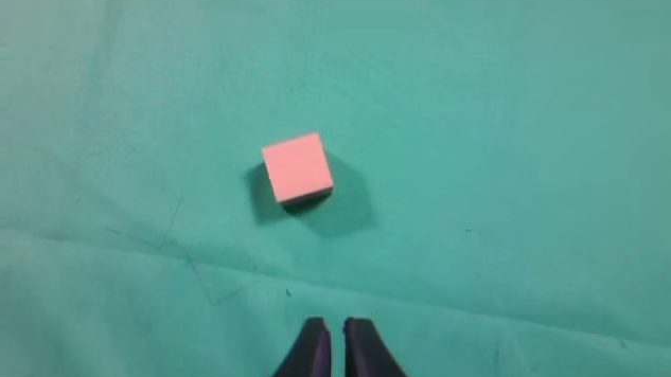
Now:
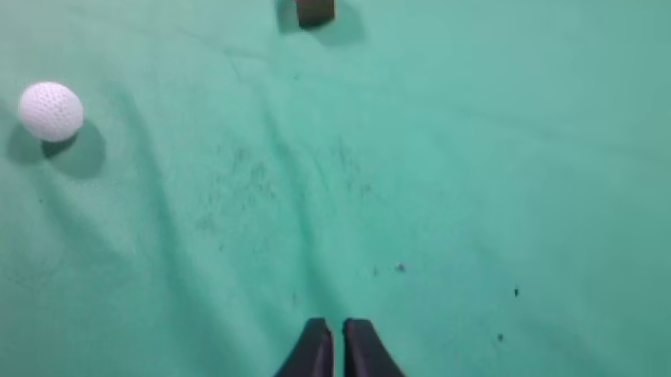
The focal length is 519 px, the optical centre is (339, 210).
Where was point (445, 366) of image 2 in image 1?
out of view
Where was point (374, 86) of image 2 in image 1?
[394, 293]
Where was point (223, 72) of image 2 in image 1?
[188, 291]
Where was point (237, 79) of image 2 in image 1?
[209, 301]
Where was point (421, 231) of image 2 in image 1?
out of view
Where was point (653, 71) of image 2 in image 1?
out of view
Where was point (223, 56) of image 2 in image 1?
[184, 266]
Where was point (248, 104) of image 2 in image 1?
[229, 337]
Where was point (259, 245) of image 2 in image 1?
out of view
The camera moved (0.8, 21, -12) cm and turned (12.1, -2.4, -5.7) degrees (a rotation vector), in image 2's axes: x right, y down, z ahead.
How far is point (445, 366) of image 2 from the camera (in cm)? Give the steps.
In image 1: out of view, so can't triangulate
Estimated depth ≈ 33.1 cm
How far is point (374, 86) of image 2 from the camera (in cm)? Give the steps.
In image 1: (394, 293)
Lens distortion: small
With the camera's turn undone = (394, 293) rotated by (-12.1, 2.4, 5.7) degrees = (405, 418)
Parallax in y = 418 - 86 = 332 px
Pixels from centre = 418 - 210 = 208 px
Depth = (focal length * move down - pixels from centre * move ahead) / parallax = (519 * 21 - 208 * (-12)) / 332 = (10899 - (-2496)) / 332 = 13395 / 332 = 40.3 cm
